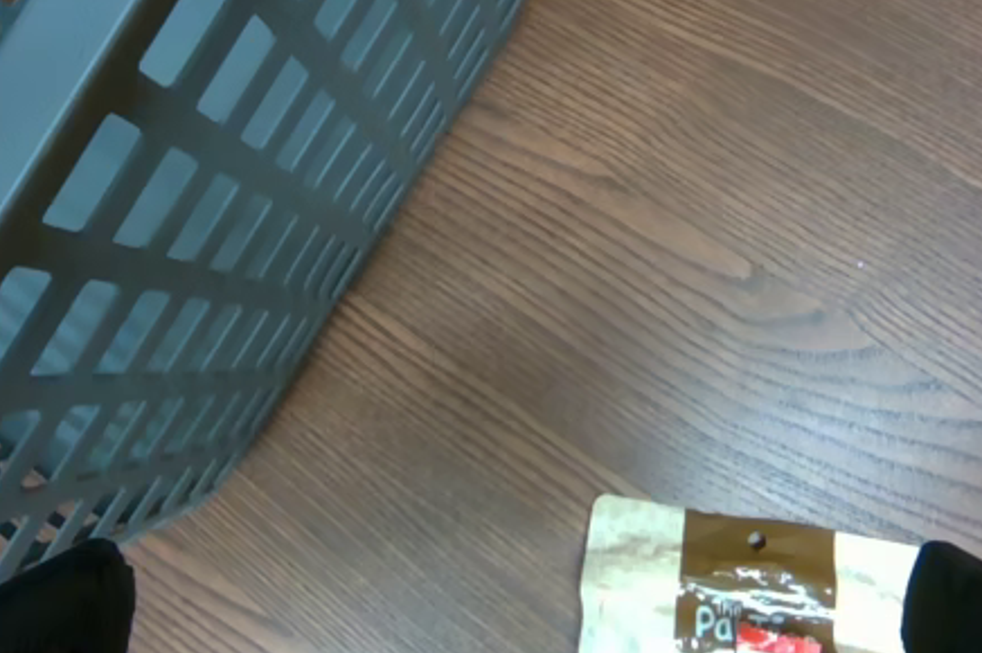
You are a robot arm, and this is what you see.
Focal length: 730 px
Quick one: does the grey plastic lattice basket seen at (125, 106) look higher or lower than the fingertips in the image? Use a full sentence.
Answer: The grey plastic lattice basket seen at (125, 106) is higher in the image.
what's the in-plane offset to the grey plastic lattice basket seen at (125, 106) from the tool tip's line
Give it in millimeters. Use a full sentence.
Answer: The end effector points straight at the grey plastic lattice basket after shifting 75 mm left and 48 mm up.
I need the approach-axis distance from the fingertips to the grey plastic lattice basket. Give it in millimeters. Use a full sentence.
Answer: To be level with the grey plastic lattice basket, the gripper must still advance 76 mm.
